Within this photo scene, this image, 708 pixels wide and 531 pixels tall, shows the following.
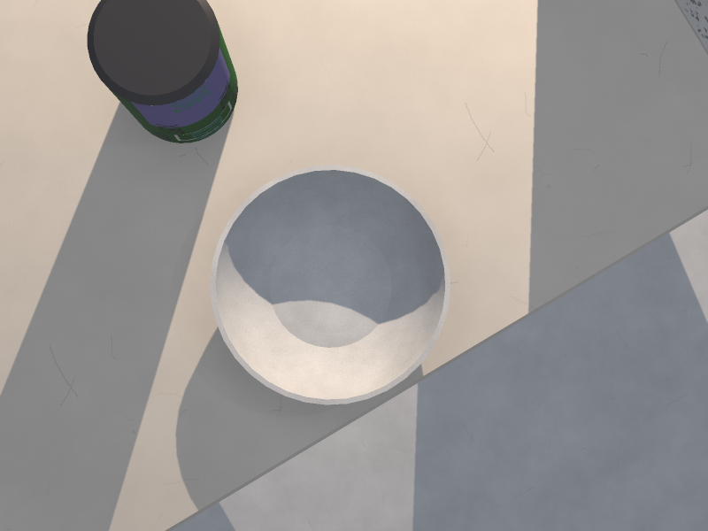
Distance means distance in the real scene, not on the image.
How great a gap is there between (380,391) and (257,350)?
0.247ft

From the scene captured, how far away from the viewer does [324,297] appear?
669 millimetres

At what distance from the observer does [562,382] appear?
146.9cm

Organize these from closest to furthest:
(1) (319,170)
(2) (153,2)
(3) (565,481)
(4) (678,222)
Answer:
(2) (153,2), (1) (319,170), (4) (678,222), (3) (565,481)

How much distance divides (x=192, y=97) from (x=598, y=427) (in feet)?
3.371

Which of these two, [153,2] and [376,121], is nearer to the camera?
[153,2]

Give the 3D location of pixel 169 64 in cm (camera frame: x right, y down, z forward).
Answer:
(-9.1, -10.0, 55.6)

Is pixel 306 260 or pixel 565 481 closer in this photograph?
pixel 306 260

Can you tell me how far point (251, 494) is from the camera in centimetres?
145.1

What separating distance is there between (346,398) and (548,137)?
20.1 centimetres

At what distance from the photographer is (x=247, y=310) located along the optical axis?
2.153ft

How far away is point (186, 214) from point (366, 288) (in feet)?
0.384

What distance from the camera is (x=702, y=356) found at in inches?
58.09

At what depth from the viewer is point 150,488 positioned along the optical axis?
66.4cm

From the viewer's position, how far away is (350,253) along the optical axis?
0.671m

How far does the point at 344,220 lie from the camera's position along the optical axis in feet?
2.197

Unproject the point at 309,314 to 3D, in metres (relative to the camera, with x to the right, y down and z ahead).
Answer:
(-0.027, 0.029, 0.668)
